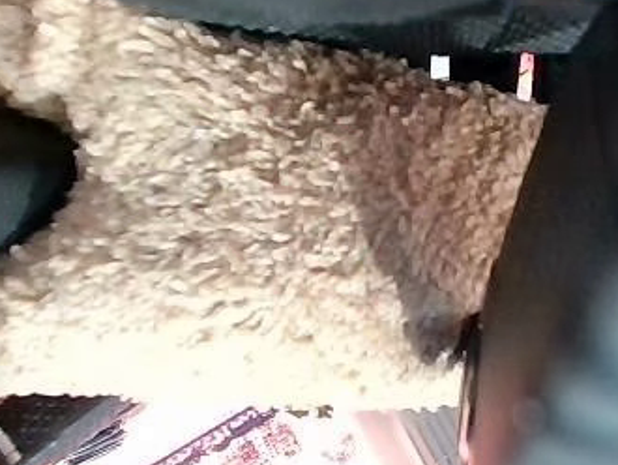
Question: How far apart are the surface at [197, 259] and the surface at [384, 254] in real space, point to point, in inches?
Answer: 1.2

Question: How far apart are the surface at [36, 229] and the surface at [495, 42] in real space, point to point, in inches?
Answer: 3.0

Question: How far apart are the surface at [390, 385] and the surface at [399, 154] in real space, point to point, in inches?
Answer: 1.6

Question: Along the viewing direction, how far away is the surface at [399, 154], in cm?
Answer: 9.5

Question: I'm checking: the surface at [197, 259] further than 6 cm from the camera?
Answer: yes

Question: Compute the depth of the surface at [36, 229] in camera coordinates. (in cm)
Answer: 10.1

